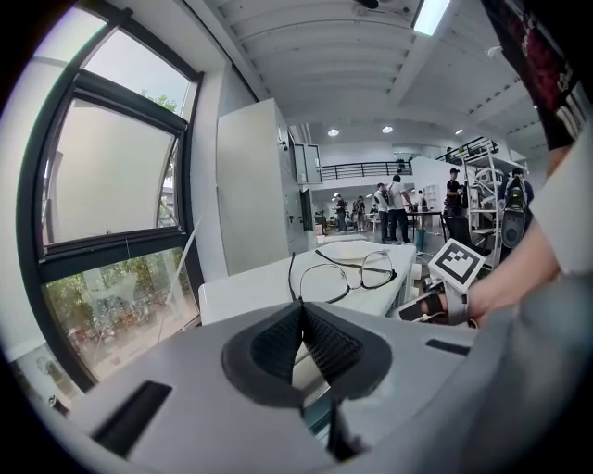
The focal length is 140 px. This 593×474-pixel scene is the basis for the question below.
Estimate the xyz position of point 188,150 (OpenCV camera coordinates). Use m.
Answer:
(-0.788, -0.597, 0.758)

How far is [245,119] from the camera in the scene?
0.686 m

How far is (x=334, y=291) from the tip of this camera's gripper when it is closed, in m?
0.063

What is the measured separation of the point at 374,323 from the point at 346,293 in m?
0.094

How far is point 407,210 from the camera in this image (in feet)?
8.666

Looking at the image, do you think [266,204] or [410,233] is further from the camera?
[410,233]

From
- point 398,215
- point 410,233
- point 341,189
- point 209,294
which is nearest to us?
point 209,294

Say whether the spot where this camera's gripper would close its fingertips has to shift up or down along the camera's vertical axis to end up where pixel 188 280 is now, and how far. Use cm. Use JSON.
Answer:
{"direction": "down", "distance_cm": 29.2}

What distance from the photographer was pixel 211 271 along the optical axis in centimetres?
84.8

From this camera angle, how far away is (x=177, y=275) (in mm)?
475

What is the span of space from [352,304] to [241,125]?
3.325ft

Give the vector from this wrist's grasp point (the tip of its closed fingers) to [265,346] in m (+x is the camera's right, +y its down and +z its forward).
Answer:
(-0.025, 0.004, -0.052)

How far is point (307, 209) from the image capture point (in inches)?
52.16

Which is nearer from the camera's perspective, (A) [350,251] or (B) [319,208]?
(A) [350,251]

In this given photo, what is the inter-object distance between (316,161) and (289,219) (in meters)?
0.824

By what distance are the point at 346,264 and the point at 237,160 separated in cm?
81.3

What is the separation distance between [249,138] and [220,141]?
0.739 feet

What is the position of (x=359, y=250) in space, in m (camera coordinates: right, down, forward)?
(0.135, 0.037, 0.292)

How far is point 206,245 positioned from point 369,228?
4.974 m

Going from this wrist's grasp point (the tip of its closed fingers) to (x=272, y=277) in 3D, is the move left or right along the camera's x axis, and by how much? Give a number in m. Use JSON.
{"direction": "left", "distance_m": 0.052}

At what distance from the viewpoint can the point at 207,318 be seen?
13.0cm

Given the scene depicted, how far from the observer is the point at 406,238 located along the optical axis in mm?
2637

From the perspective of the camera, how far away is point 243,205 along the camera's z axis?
0.747 meters

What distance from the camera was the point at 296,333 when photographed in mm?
86

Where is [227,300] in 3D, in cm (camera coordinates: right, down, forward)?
(-9.6, 9.1, 16.7)

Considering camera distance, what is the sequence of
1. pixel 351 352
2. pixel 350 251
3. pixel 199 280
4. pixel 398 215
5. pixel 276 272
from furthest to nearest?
pixel 398 215, pixel 199 280, pixel 350 251, pixel 276 272, pixel 351 352

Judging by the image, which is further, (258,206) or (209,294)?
(258,206)
